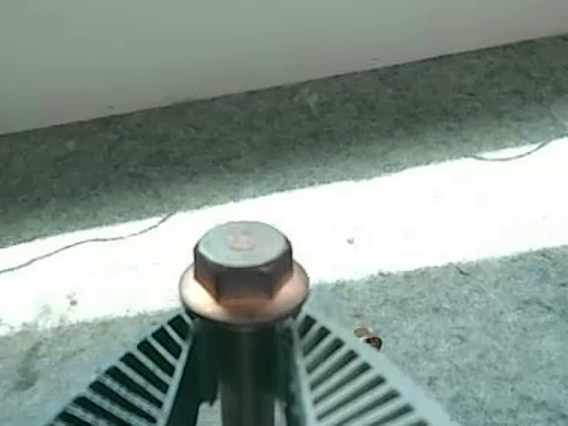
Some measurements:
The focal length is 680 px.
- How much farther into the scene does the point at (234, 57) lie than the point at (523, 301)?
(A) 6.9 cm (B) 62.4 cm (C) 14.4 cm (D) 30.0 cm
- C
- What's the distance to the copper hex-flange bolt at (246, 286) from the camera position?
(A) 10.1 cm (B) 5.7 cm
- A
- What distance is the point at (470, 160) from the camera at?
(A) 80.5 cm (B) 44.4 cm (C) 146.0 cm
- B
